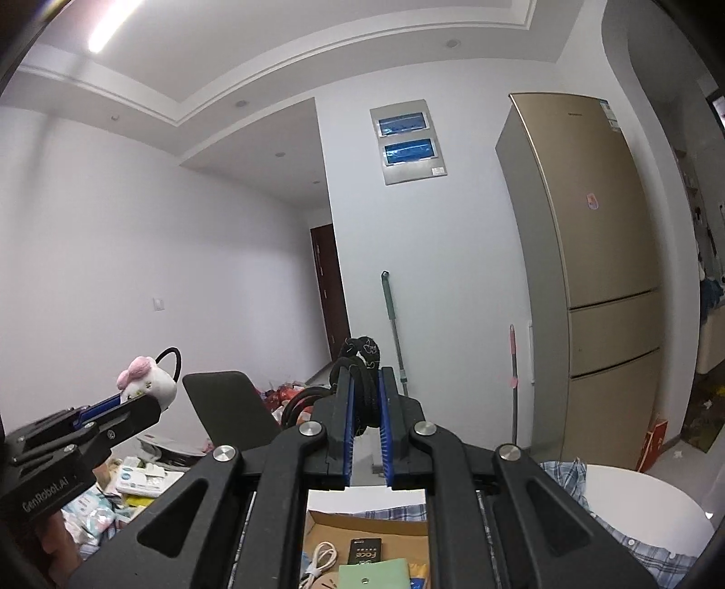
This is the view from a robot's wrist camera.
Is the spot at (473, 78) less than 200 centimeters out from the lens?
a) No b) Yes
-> b) Yes
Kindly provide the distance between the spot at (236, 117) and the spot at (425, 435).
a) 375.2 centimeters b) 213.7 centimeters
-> b) 213.7 centimeters
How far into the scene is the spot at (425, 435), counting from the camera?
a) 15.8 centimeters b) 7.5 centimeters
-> b) 7.5 centimeters
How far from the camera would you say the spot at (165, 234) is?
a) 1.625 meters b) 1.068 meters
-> a) 1.625 meters
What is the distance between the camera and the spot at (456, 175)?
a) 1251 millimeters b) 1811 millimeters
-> a) 1251 millimeters
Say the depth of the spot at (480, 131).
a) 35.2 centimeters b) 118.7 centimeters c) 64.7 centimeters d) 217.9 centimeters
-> b) 118.7 centimeters
